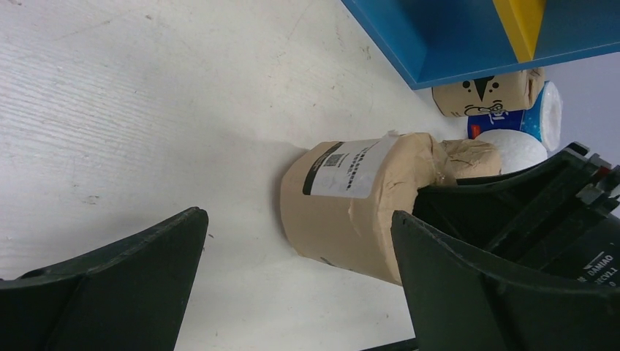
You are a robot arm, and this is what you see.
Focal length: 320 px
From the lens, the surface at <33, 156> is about 18.3 cm away.
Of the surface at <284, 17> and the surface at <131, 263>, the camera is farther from the surface at <284, 17>.
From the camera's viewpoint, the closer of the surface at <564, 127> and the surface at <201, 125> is the surface at <201, 125>.
